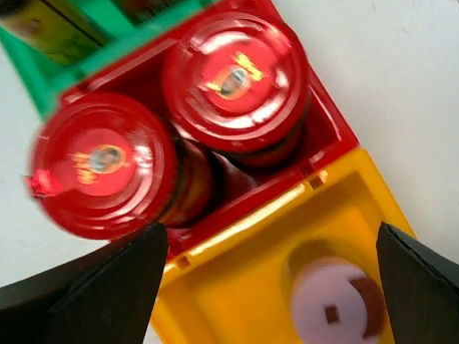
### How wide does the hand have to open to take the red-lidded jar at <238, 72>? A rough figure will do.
0.07 m.

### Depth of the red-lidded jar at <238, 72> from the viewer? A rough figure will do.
0.17 m.

